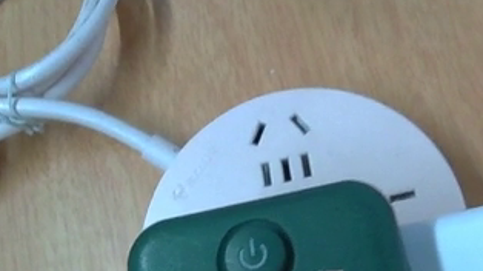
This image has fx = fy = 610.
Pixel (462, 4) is zero centimetres above the table.
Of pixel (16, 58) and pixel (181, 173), pixel (16, 58) is lower.
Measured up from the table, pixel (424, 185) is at three centimetres.
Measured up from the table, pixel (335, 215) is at nine centimetres.
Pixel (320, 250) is nine centimetres above the table.
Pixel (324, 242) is nine centimetres above the table.
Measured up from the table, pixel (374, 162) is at three centimetres.
